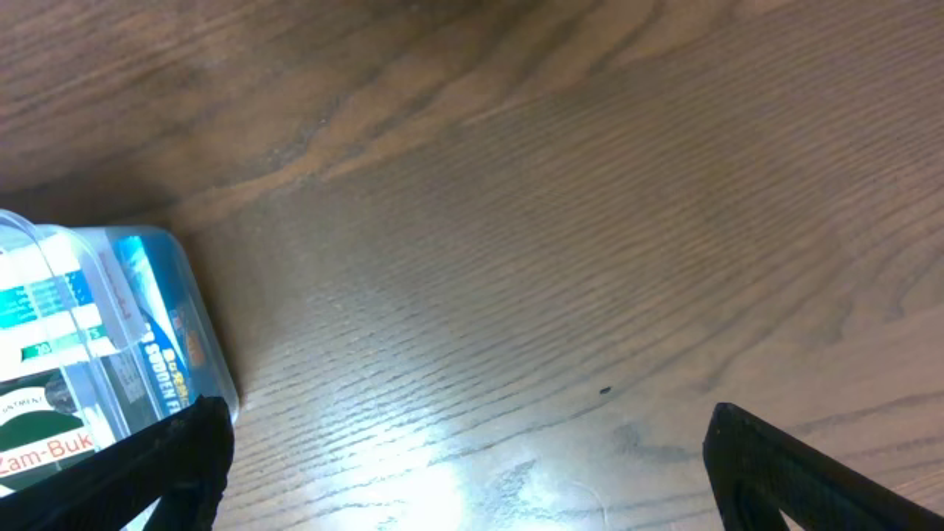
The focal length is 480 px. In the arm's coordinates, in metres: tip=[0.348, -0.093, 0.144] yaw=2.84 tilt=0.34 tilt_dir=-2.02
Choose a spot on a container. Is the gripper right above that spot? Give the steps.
Container: pixel (109, 347)
Where the gripper would land: (453, 301)
Error right in the image ≈ -0.142 m
Error up in the image ≈ -0.011 m
Image right, in the arm's axes = (cos(yaw), sin(yaw)) = (cos(2.84), sin(2.84)) = (-0.955, 0.297)
Image up, in the arm's axes = (-sin(yaw), cos(yaw)) = (-0.297, -0.955)
Move = error right × image right + error up × image up = -0.142 × (-0.955, 0.297) + (-0.011) × (-0.297, -0.955) = (0.139, -0.032) m
Target = tip + move = (0.348, -0.093) + (0.139, -0.032) = (0.487, -0.125) m
Distance to move = √(0.139² + (-0.032)²) = 0.143 m
Lined up (within 0.02 m)? 0.143 ≥ 0.02, so no
